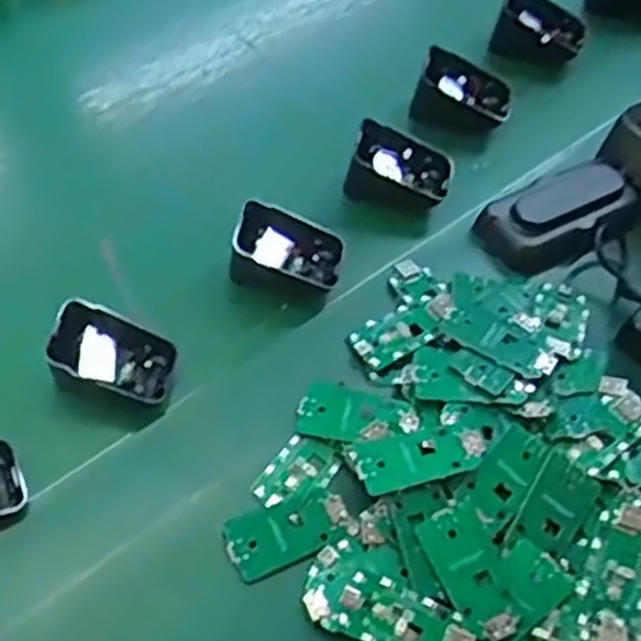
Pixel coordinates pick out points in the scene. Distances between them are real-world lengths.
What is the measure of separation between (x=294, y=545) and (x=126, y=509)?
3.65 inches

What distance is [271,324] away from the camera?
0.54 metres

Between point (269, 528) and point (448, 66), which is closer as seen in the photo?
point (269, 528)

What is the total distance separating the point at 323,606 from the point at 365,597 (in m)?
0.02

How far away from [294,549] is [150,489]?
0.283ft

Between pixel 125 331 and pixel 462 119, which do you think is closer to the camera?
pixel 125 331

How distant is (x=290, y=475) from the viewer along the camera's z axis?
0.45m

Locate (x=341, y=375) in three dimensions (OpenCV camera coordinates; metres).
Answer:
(0.011, 0.032, 0.489)

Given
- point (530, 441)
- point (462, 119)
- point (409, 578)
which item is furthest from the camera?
point (462, 119)

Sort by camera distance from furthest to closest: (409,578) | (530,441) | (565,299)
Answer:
1. (565,299)
2. (530,441)
3. (409,578)

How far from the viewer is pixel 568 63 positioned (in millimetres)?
685

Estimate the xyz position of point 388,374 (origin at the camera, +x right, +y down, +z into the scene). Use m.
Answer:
(0.038, 0.031, 0.492)

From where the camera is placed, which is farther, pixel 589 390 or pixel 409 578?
pixel 589 390

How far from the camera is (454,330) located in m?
0.49

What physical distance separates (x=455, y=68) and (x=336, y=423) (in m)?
0.29

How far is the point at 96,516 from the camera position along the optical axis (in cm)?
44.0

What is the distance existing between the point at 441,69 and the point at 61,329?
0.34 m

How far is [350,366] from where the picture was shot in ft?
1.62

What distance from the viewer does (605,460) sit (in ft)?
1.54

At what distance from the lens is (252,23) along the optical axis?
2.211 feet

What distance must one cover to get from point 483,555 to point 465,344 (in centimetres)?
11.9

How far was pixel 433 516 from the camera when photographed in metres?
0.43

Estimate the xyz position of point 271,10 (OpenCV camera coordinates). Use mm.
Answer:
(-40, -243, 677)
